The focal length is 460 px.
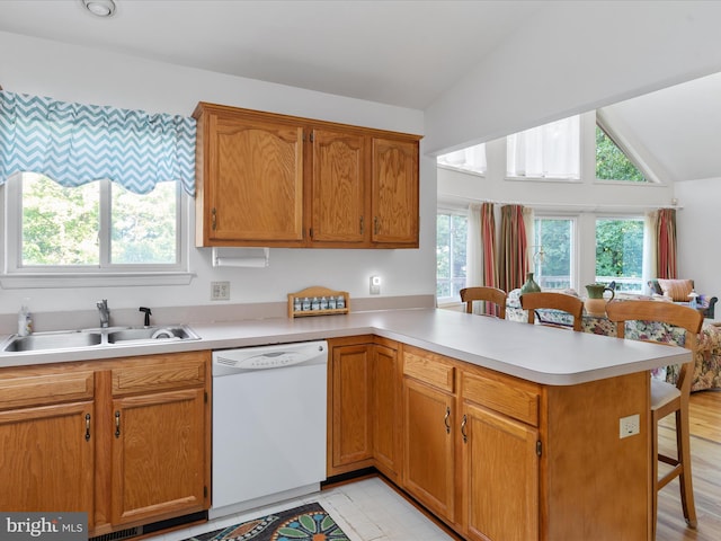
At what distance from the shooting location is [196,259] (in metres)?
2.75

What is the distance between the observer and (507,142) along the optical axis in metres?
7.11

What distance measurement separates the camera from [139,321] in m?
2.58

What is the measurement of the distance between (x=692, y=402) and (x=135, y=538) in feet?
14.4

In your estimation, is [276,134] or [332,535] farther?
[276,134]

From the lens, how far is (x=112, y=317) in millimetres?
2514

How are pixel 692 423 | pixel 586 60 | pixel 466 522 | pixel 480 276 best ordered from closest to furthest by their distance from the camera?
pixel 466 522
pixel 586 60
pixel 692 423
pixel 480 276

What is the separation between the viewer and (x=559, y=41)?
8.09 ft

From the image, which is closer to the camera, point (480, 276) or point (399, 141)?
point (399, 141)

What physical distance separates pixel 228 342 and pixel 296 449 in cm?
68

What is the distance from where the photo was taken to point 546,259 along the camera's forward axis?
24.7ft

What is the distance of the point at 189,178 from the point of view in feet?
8.77

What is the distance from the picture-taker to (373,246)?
9.91ft

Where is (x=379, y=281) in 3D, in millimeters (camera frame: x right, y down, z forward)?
(137, 79, 3379)

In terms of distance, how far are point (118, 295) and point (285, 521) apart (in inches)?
58.7

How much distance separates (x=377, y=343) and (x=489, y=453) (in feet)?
3.11

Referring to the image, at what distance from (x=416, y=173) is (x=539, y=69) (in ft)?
3.17

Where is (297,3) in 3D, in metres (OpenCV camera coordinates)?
(-0.32, -1.38, 2.38)

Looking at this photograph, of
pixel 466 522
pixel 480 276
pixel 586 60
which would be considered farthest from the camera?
pixel 480 276

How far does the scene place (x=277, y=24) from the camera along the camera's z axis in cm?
249

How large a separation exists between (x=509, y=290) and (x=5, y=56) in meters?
6.16

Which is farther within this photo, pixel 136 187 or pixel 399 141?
pixel 399 141

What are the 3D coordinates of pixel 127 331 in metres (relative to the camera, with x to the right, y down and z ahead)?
(-1.25, 0.33, 2.46)
